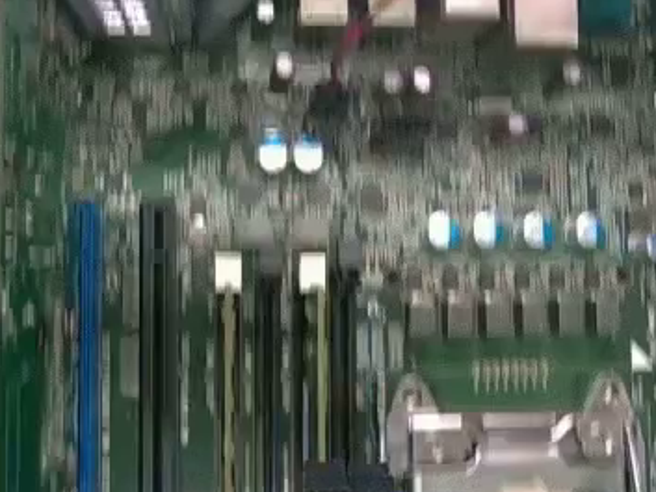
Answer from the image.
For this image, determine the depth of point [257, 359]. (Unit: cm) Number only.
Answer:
19.7
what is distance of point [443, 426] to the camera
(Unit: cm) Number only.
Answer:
20.1
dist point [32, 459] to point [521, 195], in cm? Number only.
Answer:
14.2
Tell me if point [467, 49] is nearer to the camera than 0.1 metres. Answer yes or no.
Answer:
no
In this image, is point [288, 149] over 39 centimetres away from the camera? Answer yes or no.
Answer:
no
